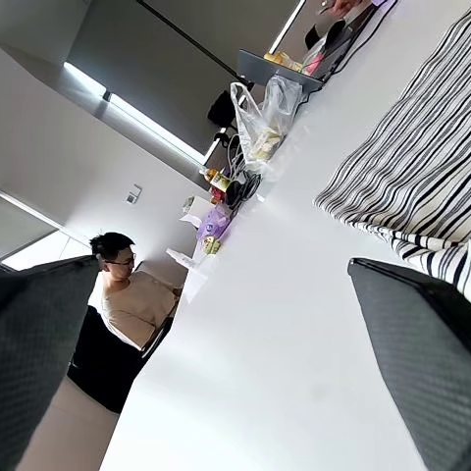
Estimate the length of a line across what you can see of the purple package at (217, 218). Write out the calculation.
Real size ≈ 11.1 cm
Edges: (205, 237), (225, 207)
Apparent size = √((225 - 205)² + (237 - 207)²) = 36 px
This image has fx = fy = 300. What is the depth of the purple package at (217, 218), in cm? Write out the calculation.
Depth = focal length · real size / apparent size = 300 · 11.1 / 36 = 92.5 cm
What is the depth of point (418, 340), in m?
0.064
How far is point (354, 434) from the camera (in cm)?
17.1
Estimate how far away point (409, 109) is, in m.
0.327
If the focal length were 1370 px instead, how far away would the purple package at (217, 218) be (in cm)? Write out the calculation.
Depth = focal length · real size / apparent size = 1370 · 11.1 / 36 = 422.4 cm
